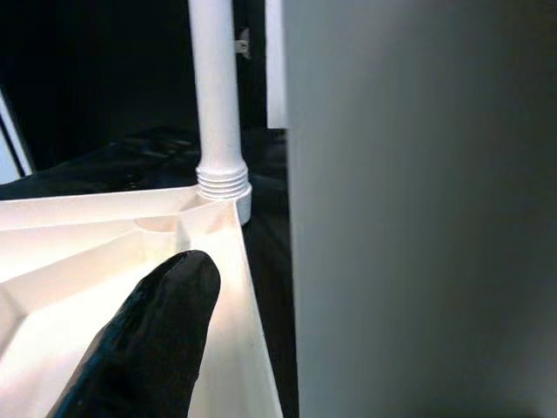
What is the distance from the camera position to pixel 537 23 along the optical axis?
2.61 inches

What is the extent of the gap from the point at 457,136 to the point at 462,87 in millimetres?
13

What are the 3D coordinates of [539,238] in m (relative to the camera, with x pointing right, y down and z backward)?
(0.043, 0.005, -0.057)

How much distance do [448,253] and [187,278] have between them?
0.06m

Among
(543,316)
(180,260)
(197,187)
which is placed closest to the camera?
(543,316)

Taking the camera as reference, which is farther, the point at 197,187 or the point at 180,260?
the point at 197,187

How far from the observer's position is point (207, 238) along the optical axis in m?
0.28

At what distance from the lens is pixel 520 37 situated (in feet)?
0.22

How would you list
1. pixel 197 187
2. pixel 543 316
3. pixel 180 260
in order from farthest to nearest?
pixel 197 187, pixel 180 260, pixel 543 316

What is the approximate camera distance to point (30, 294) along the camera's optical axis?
0.675ft

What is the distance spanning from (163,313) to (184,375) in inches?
0.53

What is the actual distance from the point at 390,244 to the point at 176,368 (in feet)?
0.15

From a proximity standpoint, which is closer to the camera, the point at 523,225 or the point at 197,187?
the point at 523,225

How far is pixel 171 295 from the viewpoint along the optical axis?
2.95 inches

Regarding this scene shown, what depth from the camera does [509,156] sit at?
0.07 meters

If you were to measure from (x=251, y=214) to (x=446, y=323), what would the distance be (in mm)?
285

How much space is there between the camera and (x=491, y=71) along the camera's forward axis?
6.9 centimetres

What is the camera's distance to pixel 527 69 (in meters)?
0.07

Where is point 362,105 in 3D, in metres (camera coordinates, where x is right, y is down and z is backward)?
(0.018, -0.022, -0.077)

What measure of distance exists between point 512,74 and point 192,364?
87mm

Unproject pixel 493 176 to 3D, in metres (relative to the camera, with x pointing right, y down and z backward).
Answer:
(0.043, -0.006, -0.070)

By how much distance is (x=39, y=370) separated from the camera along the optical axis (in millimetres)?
175
